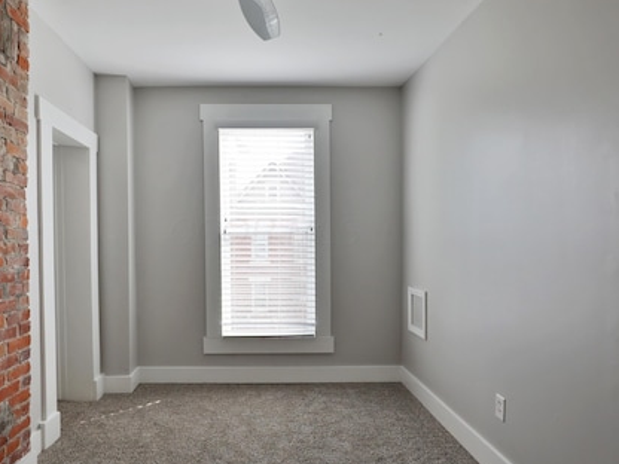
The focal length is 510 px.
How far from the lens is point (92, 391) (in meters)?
3.63

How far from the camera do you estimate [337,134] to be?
4.29m

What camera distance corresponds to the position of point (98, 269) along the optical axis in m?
3.81

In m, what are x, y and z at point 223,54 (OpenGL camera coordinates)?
(-0.59, 1.22, -3.43)

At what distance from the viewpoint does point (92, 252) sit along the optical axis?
363 cm

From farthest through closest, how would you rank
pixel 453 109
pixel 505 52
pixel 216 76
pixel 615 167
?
pixel 216 76 → pixel 453 109 → pixel 505 52 → pixel 615 167

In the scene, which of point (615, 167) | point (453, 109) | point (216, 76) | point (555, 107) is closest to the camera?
point (615, 167)

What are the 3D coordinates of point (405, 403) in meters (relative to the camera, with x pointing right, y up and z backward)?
(0.69, -1.25, -3.77)

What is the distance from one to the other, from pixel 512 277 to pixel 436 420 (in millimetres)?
1385

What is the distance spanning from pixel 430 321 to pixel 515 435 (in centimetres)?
123

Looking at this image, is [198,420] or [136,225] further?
[136,225]

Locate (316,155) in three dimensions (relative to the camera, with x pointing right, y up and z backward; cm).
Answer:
(5, 64, -424)

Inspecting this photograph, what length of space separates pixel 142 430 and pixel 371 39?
289cm

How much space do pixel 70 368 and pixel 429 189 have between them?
115 inches

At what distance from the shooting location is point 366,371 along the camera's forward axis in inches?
170

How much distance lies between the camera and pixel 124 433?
3.07 metres

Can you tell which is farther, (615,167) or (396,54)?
(396,54)

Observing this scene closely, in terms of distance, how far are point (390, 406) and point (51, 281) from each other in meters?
2.45

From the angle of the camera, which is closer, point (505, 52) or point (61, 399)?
point (505, 52)

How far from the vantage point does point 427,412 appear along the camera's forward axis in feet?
11.8

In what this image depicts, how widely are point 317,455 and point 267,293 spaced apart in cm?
160

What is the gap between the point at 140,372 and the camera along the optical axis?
410 cm

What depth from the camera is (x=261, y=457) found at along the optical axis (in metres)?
2.80
